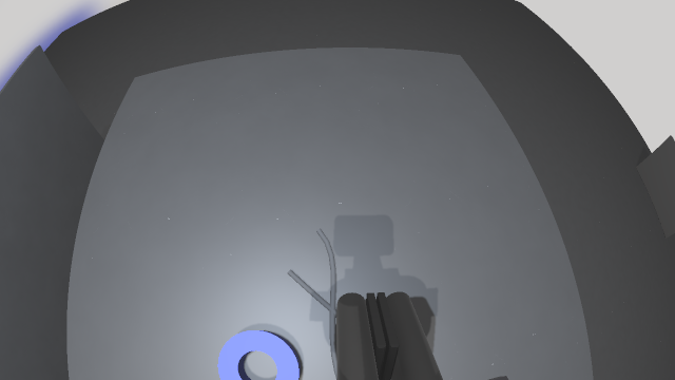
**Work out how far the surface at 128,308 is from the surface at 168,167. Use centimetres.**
16.7cm

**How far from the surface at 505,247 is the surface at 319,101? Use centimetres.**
29.0cm

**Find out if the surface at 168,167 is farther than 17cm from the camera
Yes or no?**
yes

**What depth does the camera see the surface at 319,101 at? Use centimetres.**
34.0cm

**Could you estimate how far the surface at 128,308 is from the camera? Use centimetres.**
19.3cm

